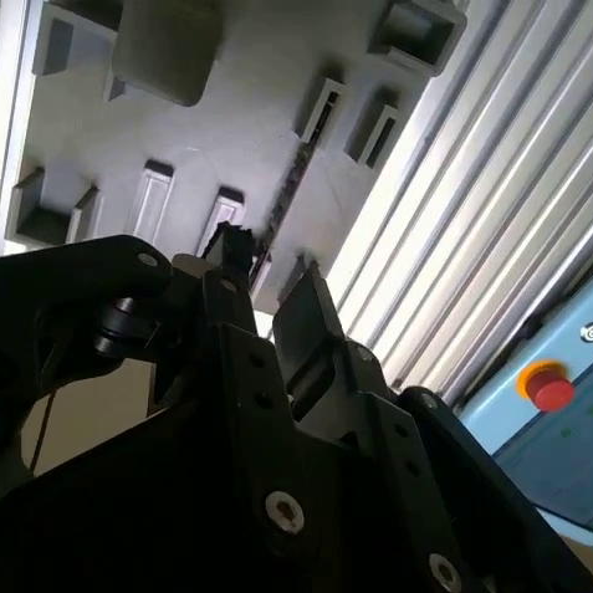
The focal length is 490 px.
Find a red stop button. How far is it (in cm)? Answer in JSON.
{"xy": [548, 388], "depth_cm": 34.1}
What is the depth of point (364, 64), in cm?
27.5
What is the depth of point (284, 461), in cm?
7.1
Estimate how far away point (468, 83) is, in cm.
28.9
